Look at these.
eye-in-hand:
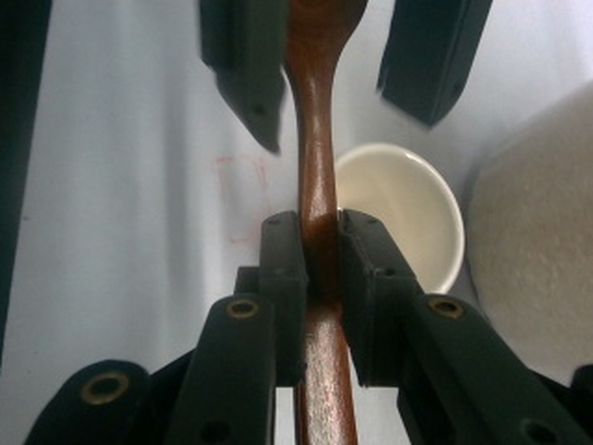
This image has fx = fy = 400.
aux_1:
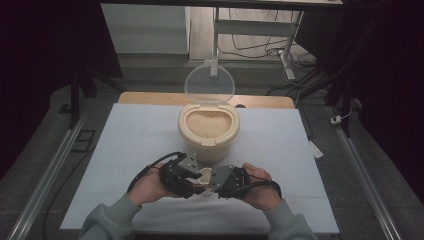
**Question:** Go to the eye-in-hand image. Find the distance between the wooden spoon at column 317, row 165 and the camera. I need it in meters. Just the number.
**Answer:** 0.10

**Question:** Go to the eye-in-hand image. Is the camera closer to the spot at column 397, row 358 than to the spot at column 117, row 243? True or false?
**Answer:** true

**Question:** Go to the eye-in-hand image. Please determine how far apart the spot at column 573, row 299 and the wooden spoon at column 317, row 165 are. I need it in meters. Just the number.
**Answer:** 0.13

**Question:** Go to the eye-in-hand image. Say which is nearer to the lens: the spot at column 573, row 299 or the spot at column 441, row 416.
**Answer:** spot at column 441, row 416

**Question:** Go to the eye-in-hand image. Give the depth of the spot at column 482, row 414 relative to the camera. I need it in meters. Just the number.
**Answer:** 0.05

